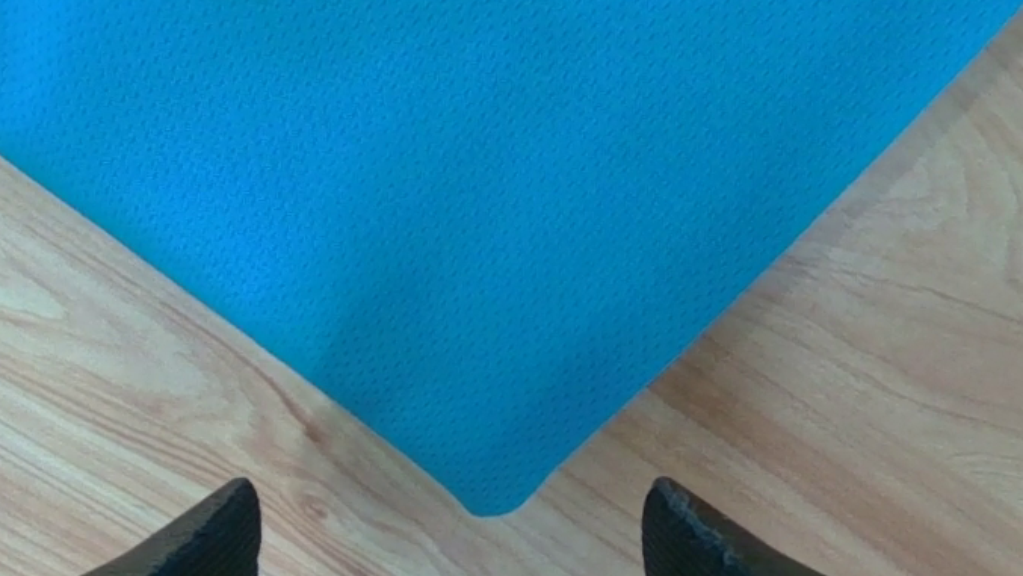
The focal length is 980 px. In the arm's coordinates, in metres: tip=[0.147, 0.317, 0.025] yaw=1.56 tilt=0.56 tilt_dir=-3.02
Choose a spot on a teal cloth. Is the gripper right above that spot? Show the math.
Teal cloth: at (455, 92)
Where the gripper would land: (456, 494)
Offset right in the picture ≈ 0.000 m
Offset up in the picture ≈ 0.059 m
Picture right, in the arm's axes = (cos(yaw), sin(yaw)) = (cos(1.56), sin(1.56)) = (0.011, 1.000)
Picture up, in the arm's axes = (-sin(yaw), cos(yaw)) = (-1.000, 0.011)
Move = offset right * picture right + offset up * picture up = 0.000 * (0.011, 1.000) + 0.059 * (-1.000, 0.011) = (-0.059, 0.001) m
New position = tip + move = (0.147, 0.317) + (-0.059, 0.001) = (0.088, 0.318) m
Length of the move = sqrt((-0.059)^2 + 0.001^2) = 0.059 m
Lined up (within 0.02 m)? 0.059 >= 0.02, so no
